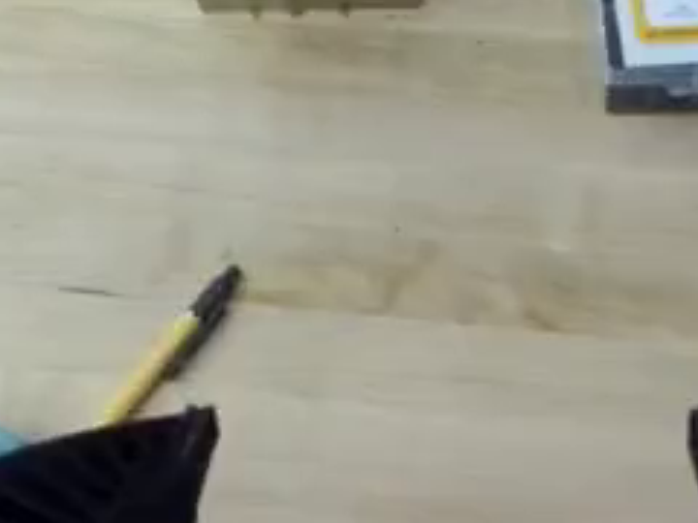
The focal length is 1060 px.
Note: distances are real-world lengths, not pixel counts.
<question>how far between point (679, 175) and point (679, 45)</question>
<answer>~0.065 m.</answer>
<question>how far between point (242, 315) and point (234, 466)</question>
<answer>~0.078 m.</answer>
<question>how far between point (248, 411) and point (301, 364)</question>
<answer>~0.033 m.</answer>
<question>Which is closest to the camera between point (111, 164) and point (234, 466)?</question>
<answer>Point (234, 466).</answer>
